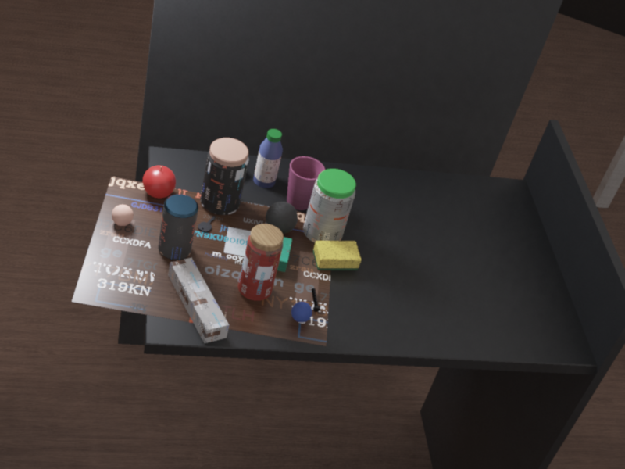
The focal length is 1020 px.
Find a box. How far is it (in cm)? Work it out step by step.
Pixel: (198, 300)
Edge pixels: (185, 306), (211, 293)
Apparent size = sqrt((211 - 185)^2 + (306 - 293)^2) = 29 px
True size ≈ 5.3 cm
Depth = focal length * true size / apparent size = 1020 * 5.3 / 29 = 186.4 cm
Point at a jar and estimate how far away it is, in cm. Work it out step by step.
Pixel: (261, 262)
Edge pixels: (244, 257), (277, 266)
Apparent size = sqrt((277 - 244)^2 + (266 - 257)^2) = 34 px
True size ≈ 6.4 cm
Depth = focal length * true size / apparent size = 1020 * 6.4 / 34 = 192.0 cm
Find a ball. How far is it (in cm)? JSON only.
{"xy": [122, 215], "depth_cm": 201.5}
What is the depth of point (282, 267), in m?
2.03
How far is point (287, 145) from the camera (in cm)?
256.0
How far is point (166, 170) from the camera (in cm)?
210.1
